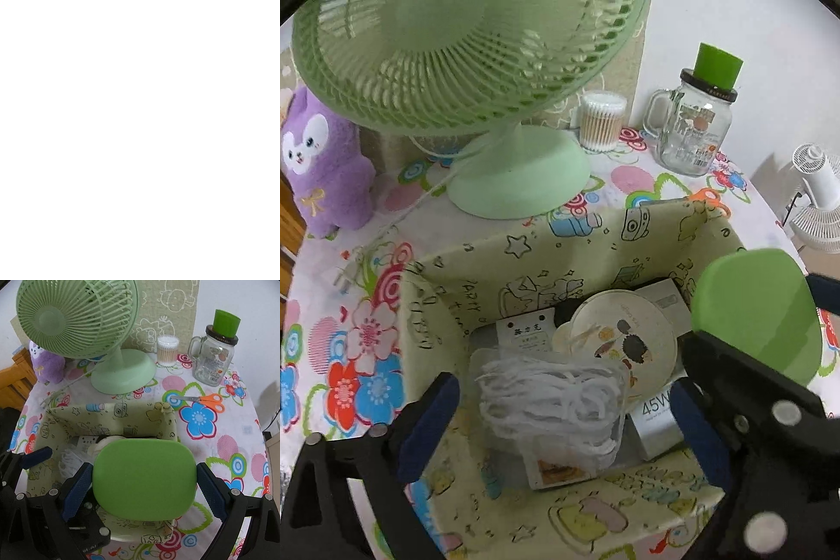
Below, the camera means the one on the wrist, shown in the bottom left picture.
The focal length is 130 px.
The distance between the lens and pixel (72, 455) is 0.209 meters.
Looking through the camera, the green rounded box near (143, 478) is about 0.099 meters away.
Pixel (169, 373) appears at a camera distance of 0.322 meters.
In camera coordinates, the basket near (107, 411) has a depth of 0.166 meters.
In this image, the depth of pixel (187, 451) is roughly 0.106 meters.
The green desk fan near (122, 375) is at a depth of 0.303 meters.
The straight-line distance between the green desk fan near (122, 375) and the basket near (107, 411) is 0.168 meters.
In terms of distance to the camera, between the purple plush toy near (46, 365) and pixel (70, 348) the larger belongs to the purple plush toy near (46, 365).
